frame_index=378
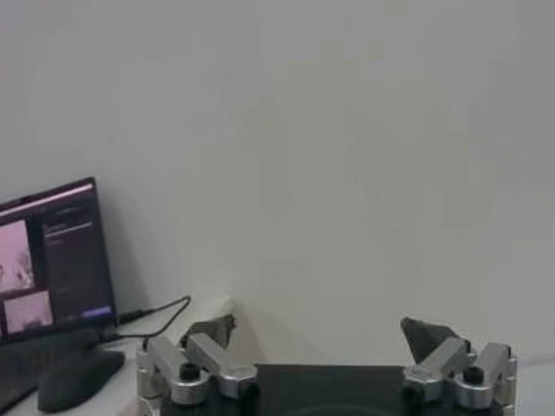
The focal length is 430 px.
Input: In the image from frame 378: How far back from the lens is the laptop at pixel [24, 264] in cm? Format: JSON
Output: {"estimate_cm": 78.2}
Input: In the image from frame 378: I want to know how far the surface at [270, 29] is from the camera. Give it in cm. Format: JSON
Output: {"estimate_cm": 66.5}
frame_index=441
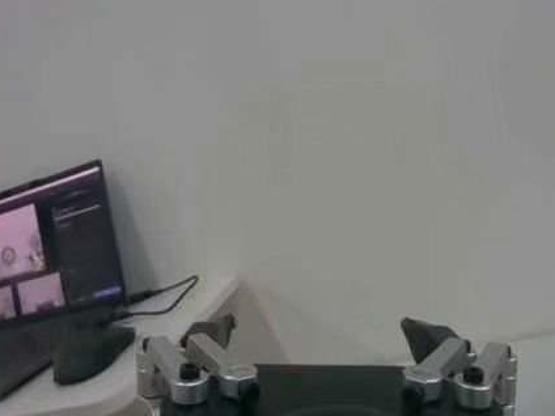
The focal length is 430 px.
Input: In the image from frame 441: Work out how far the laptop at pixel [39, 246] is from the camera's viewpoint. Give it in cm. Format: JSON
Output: {"estimate_cm": 79.6}
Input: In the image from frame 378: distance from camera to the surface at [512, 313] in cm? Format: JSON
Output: {"estimate_cm": 61.8}
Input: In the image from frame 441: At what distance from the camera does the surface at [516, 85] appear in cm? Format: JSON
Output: {"estimate_cm": 58.8}
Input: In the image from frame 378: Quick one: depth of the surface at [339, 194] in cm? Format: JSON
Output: {"estimate_cm": 66.5}
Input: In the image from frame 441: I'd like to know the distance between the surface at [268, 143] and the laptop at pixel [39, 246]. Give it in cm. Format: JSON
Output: {"estimate_cm": 46.0}
